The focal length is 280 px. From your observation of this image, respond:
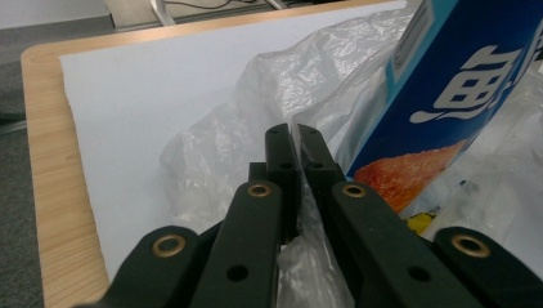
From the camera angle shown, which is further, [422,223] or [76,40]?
[76,40]

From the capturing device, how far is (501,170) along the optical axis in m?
0.27

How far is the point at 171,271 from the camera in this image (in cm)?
5.3

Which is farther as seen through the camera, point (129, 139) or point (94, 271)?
point (129, 139)

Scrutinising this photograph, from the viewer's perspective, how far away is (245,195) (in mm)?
75

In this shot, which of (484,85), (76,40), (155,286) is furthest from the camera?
(76,40)

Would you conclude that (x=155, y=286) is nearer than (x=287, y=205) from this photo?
Yes

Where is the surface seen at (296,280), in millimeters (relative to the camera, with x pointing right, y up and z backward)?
(7, -36, -79)

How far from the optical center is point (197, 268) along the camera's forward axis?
0.06 metres

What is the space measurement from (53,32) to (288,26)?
4.814 feet

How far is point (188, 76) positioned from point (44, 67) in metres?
0.17

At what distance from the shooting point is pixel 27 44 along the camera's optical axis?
131.5 centimetres

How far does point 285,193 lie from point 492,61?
94 mm

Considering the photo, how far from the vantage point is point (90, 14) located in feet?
4.53

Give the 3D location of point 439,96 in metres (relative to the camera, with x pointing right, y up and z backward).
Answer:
(0.069, 0.024, -0.114)

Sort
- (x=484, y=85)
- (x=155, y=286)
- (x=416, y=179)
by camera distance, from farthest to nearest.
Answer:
(x=416, y=179)
(x=484, y=85)
(x=155, y=286)

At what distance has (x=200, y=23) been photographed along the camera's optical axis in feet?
1.36

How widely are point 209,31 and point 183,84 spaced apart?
119 millimetres

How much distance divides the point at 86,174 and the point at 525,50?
29.2 centimetres

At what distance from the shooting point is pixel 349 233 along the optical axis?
0.215ft

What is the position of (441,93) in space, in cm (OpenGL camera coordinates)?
(7.0, 2.5, -11.3)

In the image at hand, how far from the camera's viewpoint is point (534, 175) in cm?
26.5

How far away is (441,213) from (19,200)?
3.652 ft
